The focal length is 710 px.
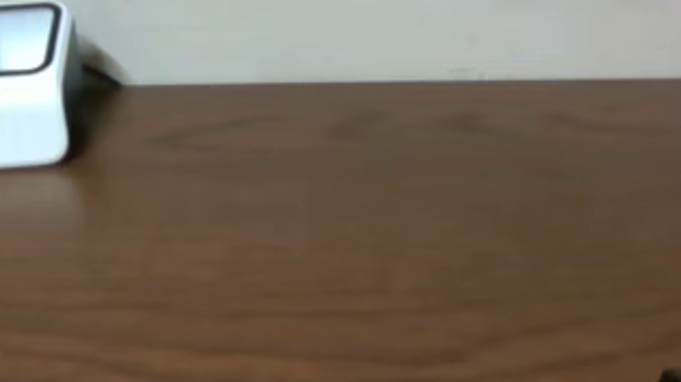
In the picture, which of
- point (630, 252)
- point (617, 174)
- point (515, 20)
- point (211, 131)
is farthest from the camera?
point (515, 20)

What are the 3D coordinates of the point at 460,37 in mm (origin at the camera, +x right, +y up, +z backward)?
(95, 123, -580)

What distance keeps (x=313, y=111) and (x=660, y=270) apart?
27.3 centimetres

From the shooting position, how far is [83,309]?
35.7 centimetres

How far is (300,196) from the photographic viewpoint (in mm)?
451

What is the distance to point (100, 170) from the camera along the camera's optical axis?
0.479 m

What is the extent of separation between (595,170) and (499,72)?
0.148m

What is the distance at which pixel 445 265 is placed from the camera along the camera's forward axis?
391mm

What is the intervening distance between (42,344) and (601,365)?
0.265 m

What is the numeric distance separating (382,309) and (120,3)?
0.357 meters

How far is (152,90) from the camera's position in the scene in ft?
1.952

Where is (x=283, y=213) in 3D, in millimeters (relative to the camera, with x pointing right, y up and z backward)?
(-36, -14, -434)

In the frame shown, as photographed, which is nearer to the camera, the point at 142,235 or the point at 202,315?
the point at 202,315

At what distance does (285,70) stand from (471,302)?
0.299m

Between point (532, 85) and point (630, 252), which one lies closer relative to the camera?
point (630, 252)

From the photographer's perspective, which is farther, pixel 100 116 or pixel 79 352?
pixel 100 116

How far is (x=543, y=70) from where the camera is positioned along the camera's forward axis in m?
0.595

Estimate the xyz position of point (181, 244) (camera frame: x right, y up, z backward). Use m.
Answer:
(-0.094, -0.031, -0.406)

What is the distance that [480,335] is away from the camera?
34.6cm

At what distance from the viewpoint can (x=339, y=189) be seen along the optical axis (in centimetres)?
45.7

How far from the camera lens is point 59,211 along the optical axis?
1.428ft

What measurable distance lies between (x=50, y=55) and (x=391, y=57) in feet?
0.882

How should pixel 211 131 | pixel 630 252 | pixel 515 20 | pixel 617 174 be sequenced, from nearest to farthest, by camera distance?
pixel 630 252
pixel 617 174
pixel 211 131
pixel 515 20
